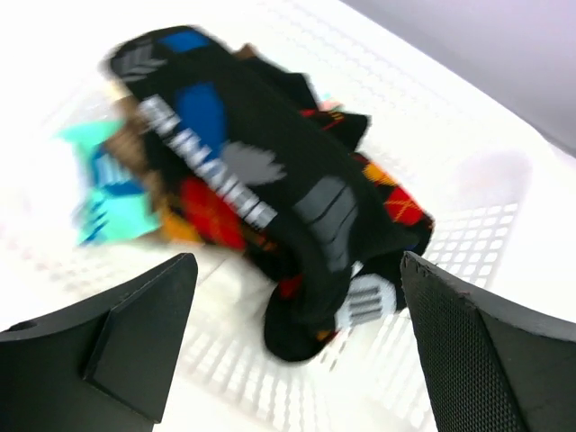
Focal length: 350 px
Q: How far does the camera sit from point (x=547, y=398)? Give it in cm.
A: Roughly 6.2 centimeters
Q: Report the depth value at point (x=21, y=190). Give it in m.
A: Roughly 0.242 meters
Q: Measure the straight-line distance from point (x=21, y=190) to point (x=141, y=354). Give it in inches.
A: Roughly 8.3 inches
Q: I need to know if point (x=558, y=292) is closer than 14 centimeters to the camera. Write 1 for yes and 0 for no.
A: 0
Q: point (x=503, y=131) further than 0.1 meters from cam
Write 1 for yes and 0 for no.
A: 1
